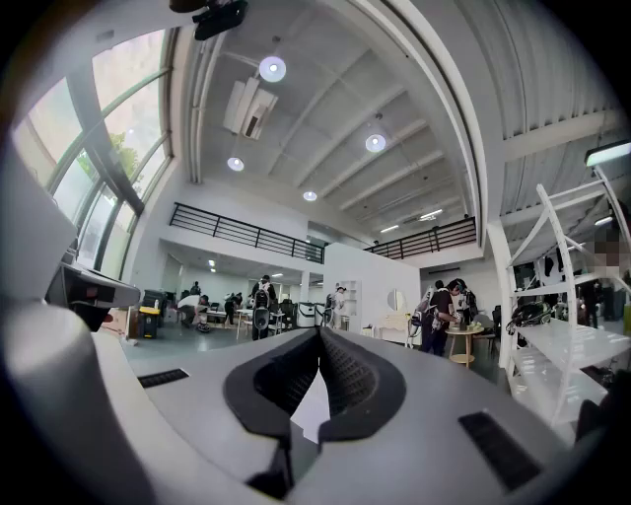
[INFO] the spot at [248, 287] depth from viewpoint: 8.94 meters
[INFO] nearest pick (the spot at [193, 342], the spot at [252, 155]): the spot at [193, 342]
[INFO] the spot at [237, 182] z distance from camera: 5.27 meters
